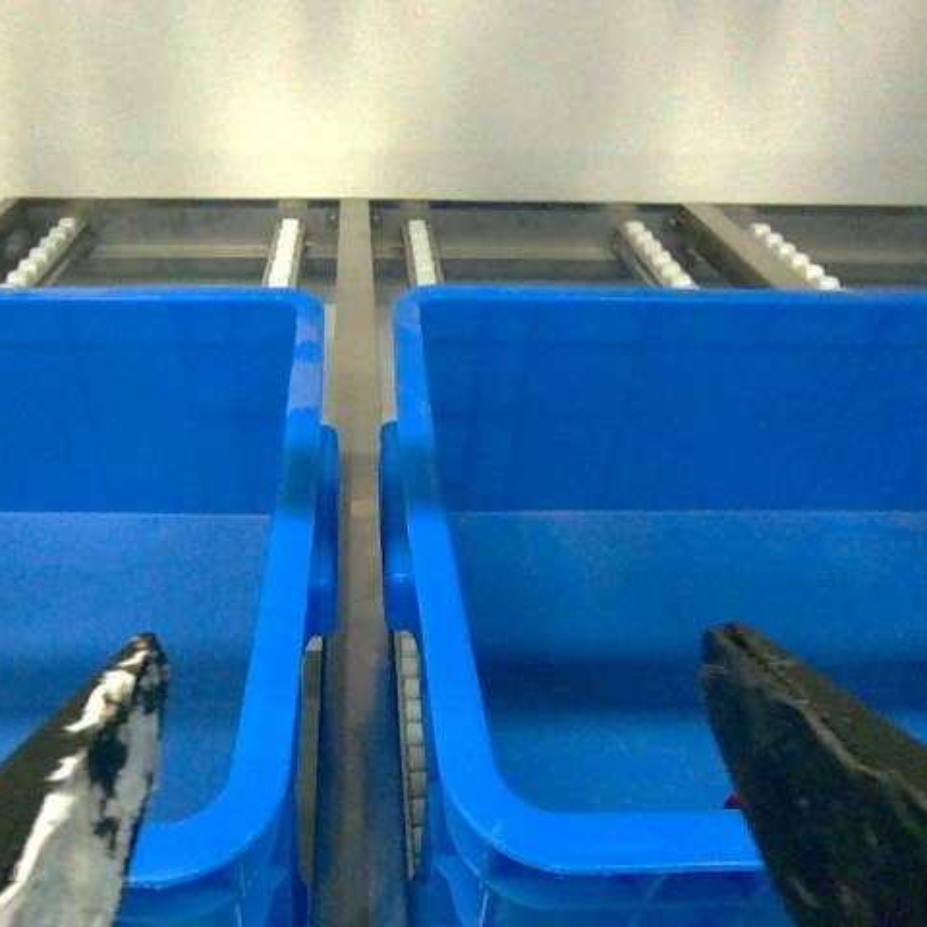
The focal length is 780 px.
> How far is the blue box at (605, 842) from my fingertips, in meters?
0.110
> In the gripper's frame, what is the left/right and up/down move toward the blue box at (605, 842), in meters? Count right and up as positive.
(0.046, -0.093)
